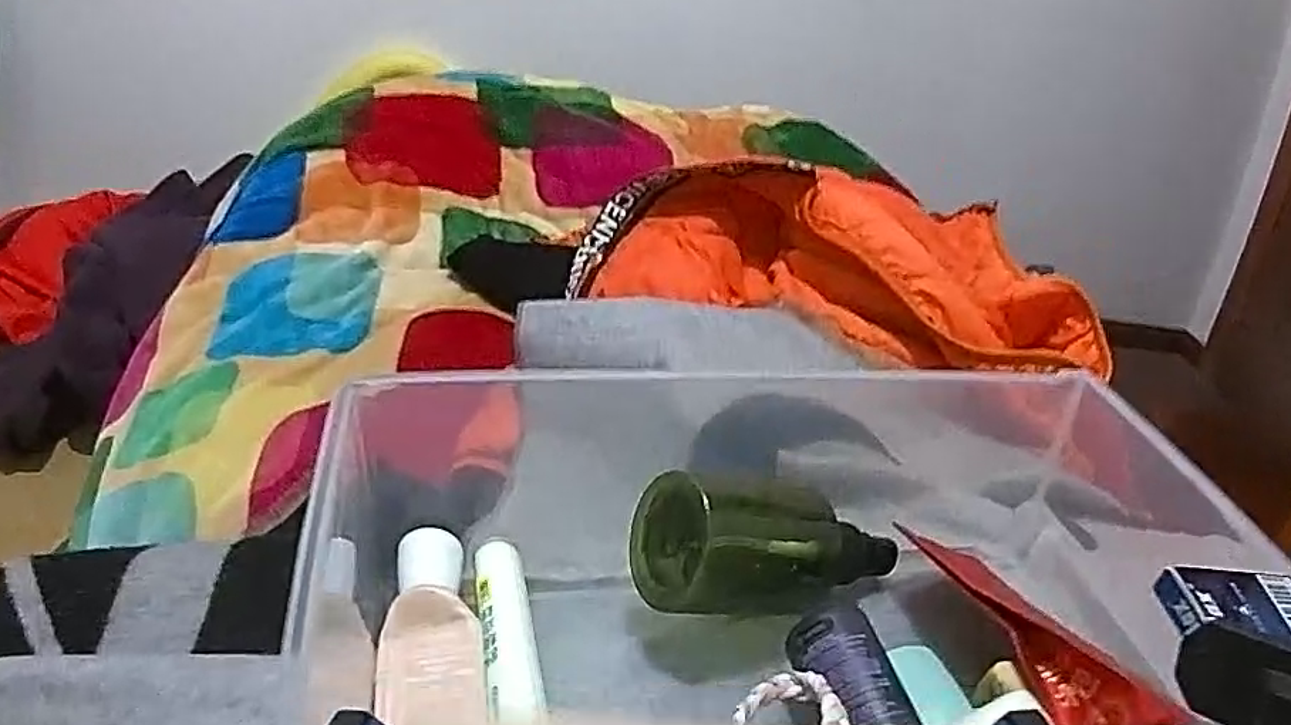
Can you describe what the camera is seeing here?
A clear plastic bin holding bottles, a white tube, a red packet and other small items sits in the foreground. Behind it are a colourful blanket with rounded squares, a bright orange garment and some dark and red clothing. A plain pale wall fills the background.
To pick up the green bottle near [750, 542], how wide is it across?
About 1.6 inches, judging by the image.
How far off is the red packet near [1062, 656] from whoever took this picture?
About 8.9 inches.
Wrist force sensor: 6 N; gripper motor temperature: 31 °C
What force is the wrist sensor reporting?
The wrist force sensor is reporting 6 N.
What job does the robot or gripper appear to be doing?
Probably sorting or picking items from a bin
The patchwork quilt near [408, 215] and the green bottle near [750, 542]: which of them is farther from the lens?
The patchwork quilt is further.
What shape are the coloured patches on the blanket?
Rounded squares
